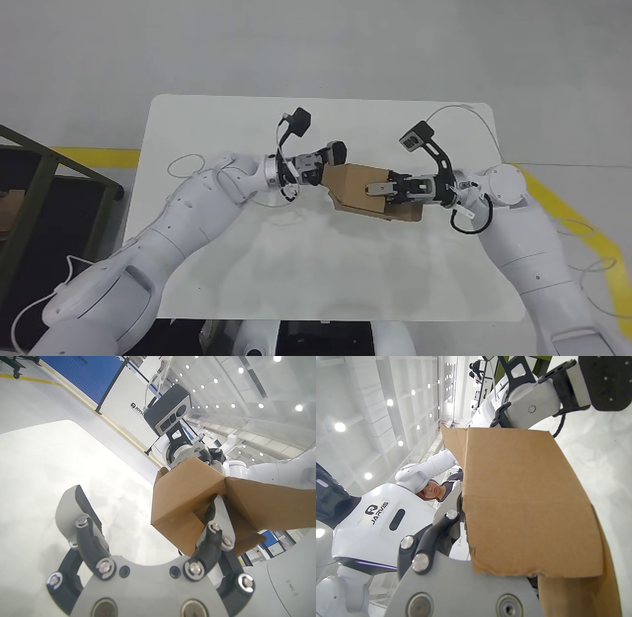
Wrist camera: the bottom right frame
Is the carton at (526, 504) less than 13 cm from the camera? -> Yes.
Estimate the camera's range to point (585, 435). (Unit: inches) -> 9.5 in.
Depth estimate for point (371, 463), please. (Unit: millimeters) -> 4049 mm.
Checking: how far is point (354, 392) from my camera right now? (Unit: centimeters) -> 314.5 cm.
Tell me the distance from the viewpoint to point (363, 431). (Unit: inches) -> 145.5 in.
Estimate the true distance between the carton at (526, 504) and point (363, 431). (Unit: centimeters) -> 534.2 cm.
